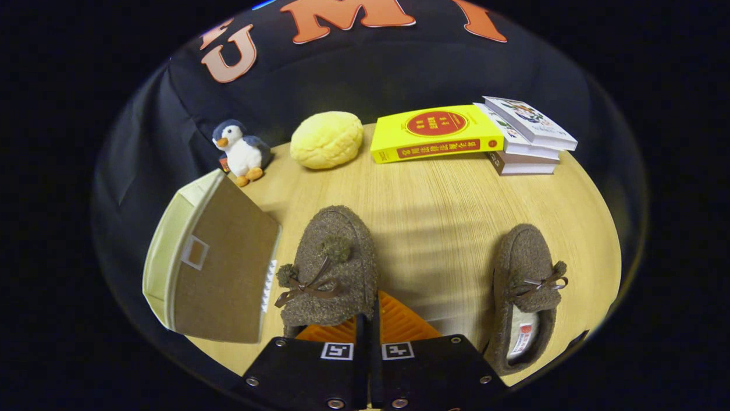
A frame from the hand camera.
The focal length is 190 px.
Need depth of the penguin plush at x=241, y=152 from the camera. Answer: Looks like 0.43 meters.
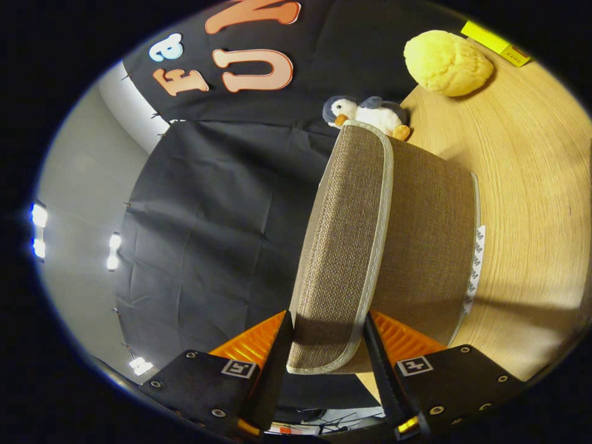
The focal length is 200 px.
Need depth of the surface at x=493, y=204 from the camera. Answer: Looks like 0.14 meters.
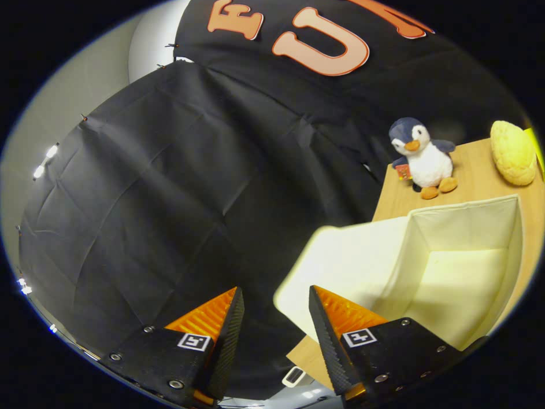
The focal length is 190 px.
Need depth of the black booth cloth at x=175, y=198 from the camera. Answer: Looks like 0.63 meters.
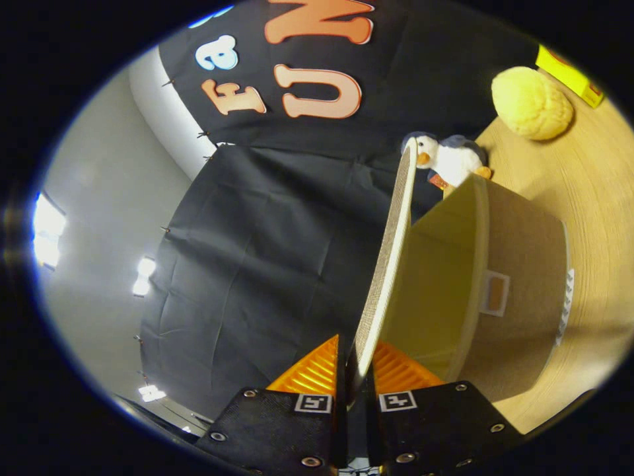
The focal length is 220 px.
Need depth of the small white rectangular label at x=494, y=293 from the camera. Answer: Looks like 0.12 meters.
